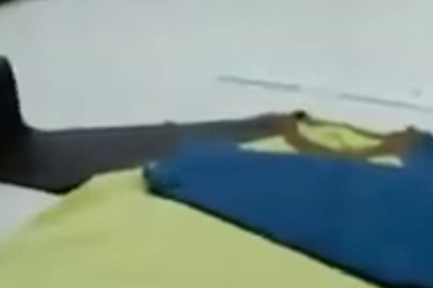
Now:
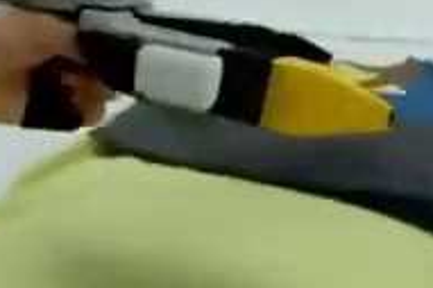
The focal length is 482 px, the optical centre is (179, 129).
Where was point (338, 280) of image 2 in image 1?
out of view
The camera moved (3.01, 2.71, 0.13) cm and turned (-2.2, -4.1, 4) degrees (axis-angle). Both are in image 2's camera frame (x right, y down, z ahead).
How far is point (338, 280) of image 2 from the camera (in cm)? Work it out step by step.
Same point in image 1: out of view, so can't triangulate
Depth ≈ 21.4 cm
